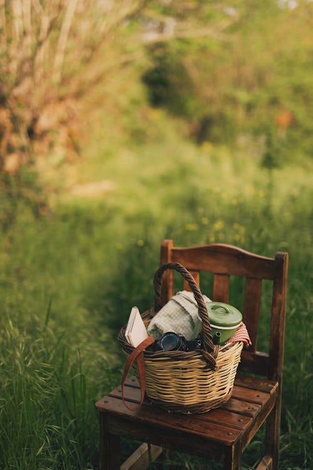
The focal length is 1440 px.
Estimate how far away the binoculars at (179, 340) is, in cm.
365.2
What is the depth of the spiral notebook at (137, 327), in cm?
368.8
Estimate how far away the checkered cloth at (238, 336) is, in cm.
371.4
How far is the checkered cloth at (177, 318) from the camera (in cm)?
372.1
